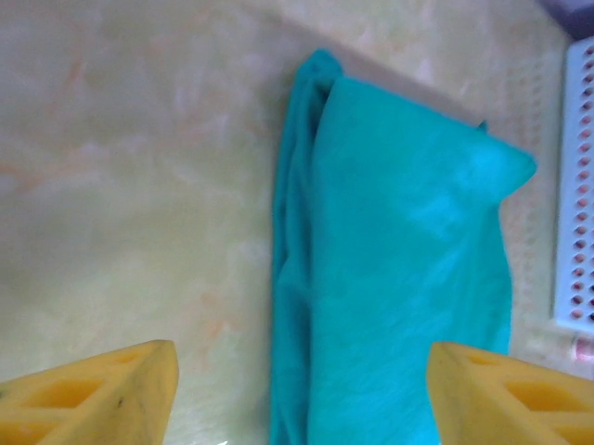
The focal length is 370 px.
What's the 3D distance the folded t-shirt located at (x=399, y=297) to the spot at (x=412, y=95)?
The real-world distance between the folded t-shirt located at (x=399, y=297) and the spot at (x=412, y=95) is approximately 13.0 cm.

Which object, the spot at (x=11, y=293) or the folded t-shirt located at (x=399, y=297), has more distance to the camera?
Checking the spot at (x=11, y=293) against the folded t-shirt located at (x=399, y=297), the farther from the camera turns out to be the folded t-shirt located at (x=399, y=297).

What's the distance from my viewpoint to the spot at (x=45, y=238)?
The picture puts the spot at (x=45, y=238) at a depth of 10.7 cm.

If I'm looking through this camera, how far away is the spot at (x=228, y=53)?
The distance from the camera to the spot at (x=228, y=53) is 14.4 cm.

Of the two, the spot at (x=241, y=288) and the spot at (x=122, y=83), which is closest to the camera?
Of the spot at (x=241, y=288) and the spot at (x=122, y=83), the one in front from the camera's view is the spot at (x=122, y=83).

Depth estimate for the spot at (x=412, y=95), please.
From the lens, the spot at (x=412, y=95) is about 22.3 cm away.

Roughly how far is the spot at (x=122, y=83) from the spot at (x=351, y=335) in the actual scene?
The spot at (x=351, y=335) lies at a distance from the spot at (x=122, y=83) of about 12.2 cm.

